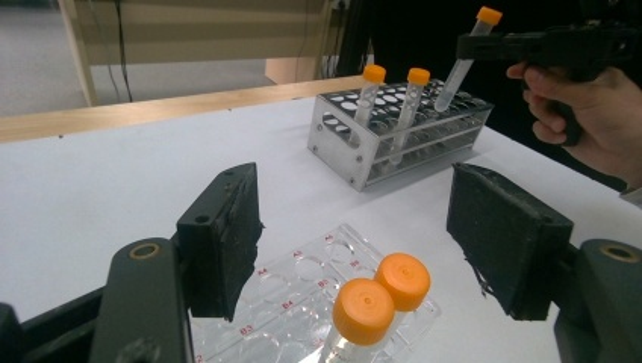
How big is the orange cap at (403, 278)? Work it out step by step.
True size ≈ 2.1 cm
Opposite edges: (387, 255), (420, 302)
Size in pixels = √((420 − 387)² + (302 − 255)²) = 57 px
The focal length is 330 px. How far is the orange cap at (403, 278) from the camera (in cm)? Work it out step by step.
Depth = focal length × true size / size in pixels = 330 × 2.1 / 57 = 12.2 cm
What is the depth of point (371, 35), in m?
1.574
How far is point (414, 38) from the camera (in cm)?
136.5
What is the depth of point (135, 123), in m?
0.433
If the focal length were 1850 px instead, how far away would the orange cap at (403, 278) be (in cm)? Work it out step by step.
Depth = focal length × true size / size in pixels = 1850 × 2.1 / 57 = 68.2 cm
